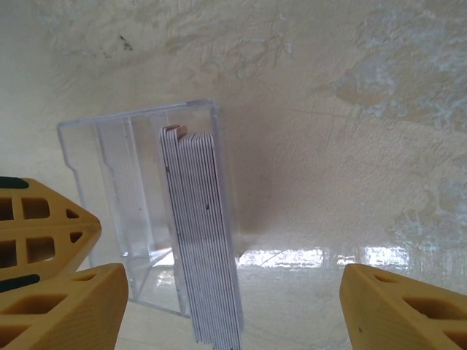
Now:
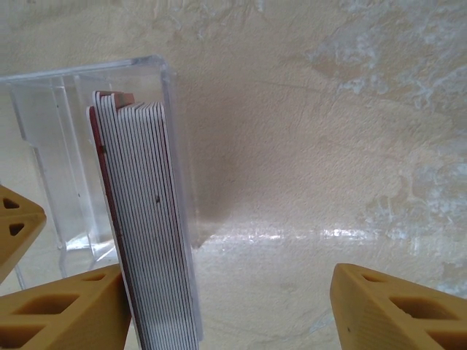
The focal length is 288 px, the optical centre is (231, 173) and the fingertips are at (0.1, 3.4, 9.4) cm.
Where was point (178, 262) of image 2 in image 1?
[223, 259]
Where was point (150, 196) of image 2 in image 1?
[202, 204]
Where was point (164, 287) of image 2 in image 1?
[212, 279]
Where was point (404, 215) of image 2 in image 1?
[434, 228]
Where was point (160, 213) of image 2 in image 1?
[209, 217]
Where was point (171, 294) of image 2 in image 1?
[218, 286]
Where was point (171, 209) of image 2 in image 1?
[218, 214]
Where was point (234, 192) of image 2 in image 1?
[271, 207]
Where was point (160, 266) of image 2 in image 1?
[208, 261]
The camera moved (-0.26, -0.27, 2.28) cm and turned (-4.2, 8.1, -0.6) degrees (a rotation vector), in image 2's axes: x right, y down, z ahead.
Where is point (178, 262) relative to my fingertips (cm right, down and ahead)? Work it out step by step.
In image 1: (223, 259)
Lens distortion: small
With the camera's turn undone = (223, 259) rotated by (4.2, -8.1, 0.6) degrees = (182, 237)
Disparity in y = 237 − 262 = -25 px
Pixels from centre = 237 − 173 = 64 px
Depth = (focal length × move down − pixels from centre × move ahead) ÷ disparity = (288 × (-0.27) − 64 × 2.28) ÷ (-25) = (-77.76 − 145.92) ÷ (-25) = -223.68 ÷ (-25) = 8.9 cm
Right of the camera = (x − centre x) × depth ÷ focal length = (178 − 231) × 8.9 ÷ 288 = -1.6 cm
Down from the camera = (y − centre y) × depth ÷ focal length = (262 − 173) × 8.9 ÷ 288 = 2.8 cm
From the fingertips = (right, down, depth) − fingertips = (-1.6, 2.8, 8.9) − (0.1, 3.4, 9.4) = (-1.7, -0.6, -0.5) cm
Would the fingertips close on that exact spot? yes
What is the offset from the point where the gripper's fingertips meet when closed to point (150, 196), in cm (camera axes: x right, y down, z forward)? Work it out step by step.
In image 1: (202, 204)
Lens distortion: small
With the camera's turn undone = (202, 204) rotated by (4.2, -8.1, 0.6) degrees = (160, 183)
Disparity in y = 183 − 196 = -13 px
Pixels from centre = 183 − 173 = 10 px
Depth = (focal length × move down − pixels from centre × move ahead) ÷ disparity = (288 × (-0.27) − 10 × 2.28) ÷ (-13) = (-77.76 − 22.8) ÷ (-13) = -100.56 ÷ (-13) = 7.7 cm
Right of the camera = (x − centre x) × depth ÷ focal length = (150 − 231) × 7.7 ÷ 288 = -2.2 cm
Down from the camera = (y − centre y) × depth ÷ focal length = (196 − 173) × 7.7 ÷ 288 = 0.6 cm
From the fingertips = (right, down, depth) − fingertips = (-2.2, 0.6, 7.7) − (0.1, 3.4, 9.4) = (-2.3, -2.8, -1.7) cm
Would the fingertips close on that exact spot? no
